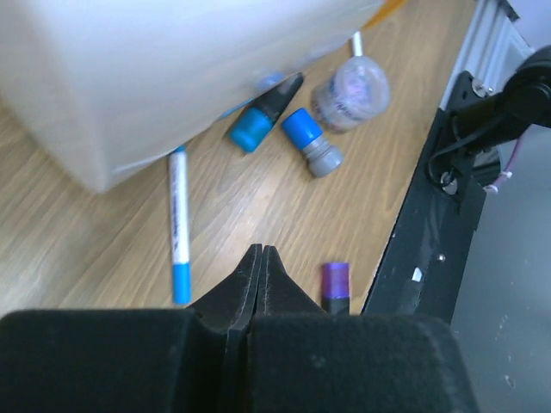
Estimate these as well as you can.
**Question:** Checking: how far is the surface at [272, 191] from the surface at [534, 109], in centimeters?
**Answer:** 28.8

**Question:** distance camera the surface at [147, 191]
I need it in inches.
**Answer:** 10.3

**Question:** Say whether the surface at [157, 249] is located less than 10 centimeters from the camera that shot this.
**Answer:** nope

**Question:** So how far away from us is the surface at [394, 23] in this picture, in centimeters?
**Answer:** 43.9

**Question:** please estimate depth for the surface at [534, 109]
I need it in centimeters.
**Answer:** 34.8

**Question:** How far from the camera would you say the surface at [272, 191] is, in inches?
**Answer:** 12.3

